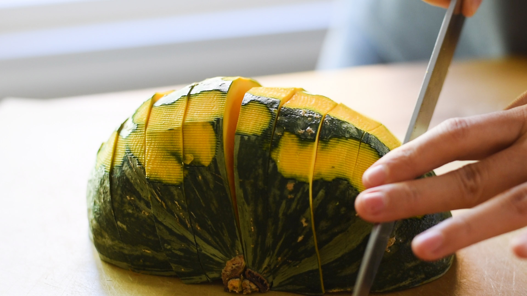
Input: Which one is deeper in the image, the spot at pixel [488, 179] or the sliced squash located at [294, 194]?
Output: the sliced squash located at [294, 194]
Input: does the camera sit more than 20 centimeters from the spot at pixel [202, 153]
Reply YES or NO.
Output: YES
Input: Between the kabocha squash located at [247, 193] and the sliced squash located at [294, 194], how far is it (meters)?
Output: ~0.022 meters
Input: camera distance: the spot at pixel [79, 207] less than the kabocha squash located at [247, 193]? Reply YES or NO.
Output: NO
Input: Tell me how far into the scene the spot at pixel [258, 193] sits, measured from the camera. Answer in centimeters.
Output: ~32.2 centimeters
